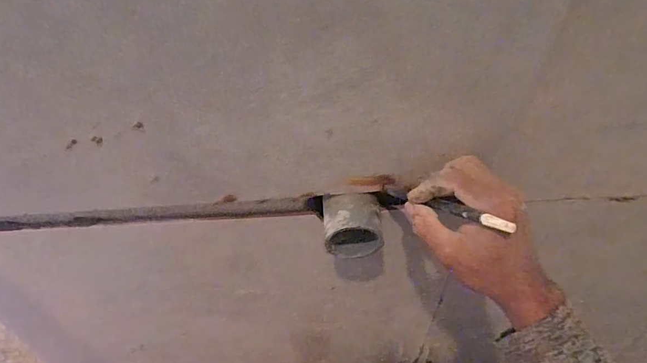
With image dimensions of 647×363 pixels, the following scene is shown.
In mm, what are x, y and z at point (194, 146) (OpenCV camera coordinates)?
(-105, -29, 336)

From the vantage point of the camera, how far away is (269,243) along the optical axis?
1.516 ft

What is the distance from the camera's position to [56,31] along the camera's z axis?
0.868 feet

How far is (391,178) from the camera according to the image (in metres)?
0.391

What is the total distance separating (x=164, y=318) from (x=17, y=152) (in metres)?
0.331

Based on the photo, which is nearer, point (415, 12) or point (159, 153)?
point (415, 12)

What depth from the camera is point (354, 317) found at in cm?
60.9

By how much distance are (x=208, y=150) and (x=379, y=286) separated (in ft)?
1.039

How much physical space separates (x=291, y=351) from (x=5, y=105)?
529mm

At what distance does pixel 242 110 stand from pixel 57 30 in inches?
4.97

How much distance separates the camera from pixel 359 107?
1.066 ft

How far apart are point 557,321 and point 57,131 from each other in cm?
41.2

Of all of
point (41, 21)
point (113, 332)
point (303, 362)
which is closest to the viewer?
point (41, 21)

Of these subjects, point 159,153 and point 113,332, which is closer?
point 159,153

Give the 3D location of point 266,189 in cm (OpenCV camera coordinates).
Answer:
(-5.4, 0.8, 38.8)

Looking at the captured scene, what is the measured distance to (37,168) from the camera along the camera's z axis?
0.351m

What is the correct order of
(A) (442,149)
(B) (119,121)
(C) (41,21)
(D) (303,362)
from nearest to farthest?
(C) (41,21) < (B) (119,121) < (A) (442,149) < (D) (303,362)

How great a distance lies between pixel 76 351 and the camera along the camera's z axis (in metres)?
0.646

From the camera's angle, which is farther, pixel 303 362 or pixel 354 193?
pixel 303 362

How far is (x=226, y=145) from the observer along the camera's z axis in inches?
13.25

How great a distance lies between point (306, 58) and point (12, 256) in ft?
1.368

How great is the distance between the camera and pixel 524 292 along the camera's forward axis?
0.321 m

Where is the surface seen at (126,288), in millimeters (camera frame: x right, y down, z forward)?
(-250, 135, 525)
